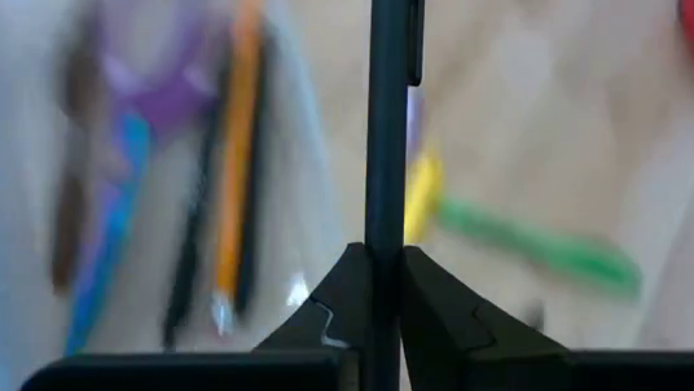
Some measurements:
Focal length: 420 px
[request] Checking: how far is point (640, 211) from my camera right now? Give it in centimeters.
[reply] Maybe 27.3 cm.
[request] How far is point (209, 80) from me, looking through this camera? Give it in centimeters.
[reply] 20.8 cm from the camera.
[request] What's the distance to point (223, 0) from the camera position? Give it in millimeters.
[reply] The camera is 221 mm from point (223, 0).
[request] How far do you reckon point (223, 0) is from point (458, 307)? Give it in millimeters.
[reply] I get 211 mm.
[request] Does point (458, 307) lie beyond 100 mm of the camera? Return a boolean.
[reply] False
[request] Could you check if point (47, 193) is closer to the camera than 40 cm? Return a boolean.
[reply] True
